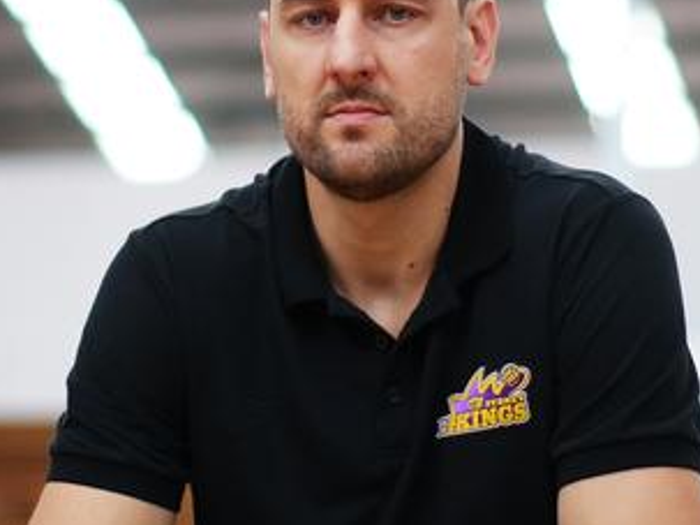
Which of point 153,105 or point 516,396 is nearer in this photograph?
point 516,396

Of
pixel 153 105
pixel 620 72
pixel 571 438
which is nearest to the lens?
pixel 571 438

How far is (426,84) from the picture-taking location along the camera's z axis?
80.9 inches

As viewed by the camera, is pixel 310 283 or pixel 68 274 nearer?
pixel 310 283

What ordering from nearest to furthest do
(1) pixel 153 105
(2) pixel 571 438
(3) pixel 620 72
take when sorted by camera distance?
(2) pixel 571 438
(3) pixel 620 72
(1) pixel 153 105

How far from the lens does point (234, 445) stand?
2.13m

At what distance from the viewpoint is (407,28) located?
206 centimetres

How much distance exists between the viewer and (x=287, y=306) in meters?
2.14

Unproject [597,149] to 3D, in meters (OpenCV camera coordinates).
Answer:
(1.27, -0.58, 12.83)

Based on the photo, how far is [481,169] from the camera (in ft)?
7.19

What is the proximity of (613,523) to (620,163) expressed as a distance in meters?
10.1

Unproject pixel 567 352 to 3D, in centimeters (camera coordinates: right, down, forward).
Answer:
(18, 8, 210)

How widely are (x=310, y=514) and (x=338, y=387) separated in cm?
11

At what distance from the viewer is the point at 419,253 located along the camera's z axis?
2.15 meters

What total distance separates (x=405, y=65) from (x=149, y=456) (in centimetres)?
40

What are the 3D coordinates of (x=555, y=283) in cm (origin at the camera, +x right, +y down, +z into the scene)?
(18, 2, 214)

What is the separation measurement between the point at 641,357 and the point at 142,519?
0.44 m

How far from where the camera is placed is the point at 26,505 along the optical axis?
13125 mm

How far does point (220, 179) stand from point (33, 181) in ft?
3.57

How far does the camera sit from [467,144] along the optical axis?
2.20 metres

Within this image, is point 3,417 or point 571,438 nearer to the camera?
point 571,438

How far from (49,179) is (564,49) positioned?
5504mm

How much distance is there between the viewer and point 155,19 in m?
17.9
